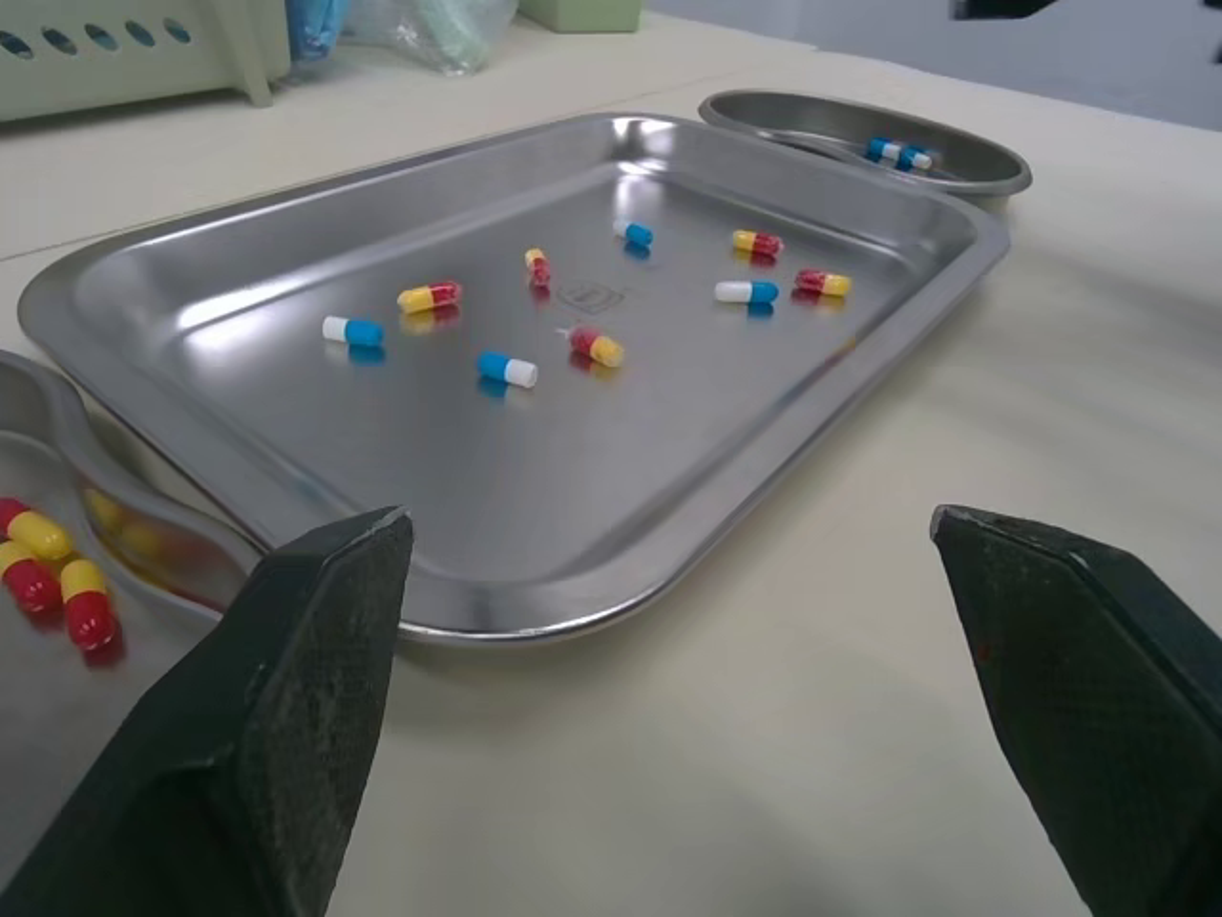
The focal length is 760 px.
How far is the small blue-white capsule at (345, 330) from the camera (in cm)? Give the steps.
Physical size: about 2.0 cm
Opposite edges: (322, 327), (383, 337)
Size in pixels = sqrt((383 - 322)^2 + (337 - 327)^2) = 62 px
Distance from the camera = focal length * physical size / size in pixels = 760 * 2.0 / 62 = 24.5 cm
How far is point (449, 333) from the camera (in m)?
0.247
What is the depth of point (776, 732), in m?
0.142
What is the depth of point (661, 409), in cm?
22.1
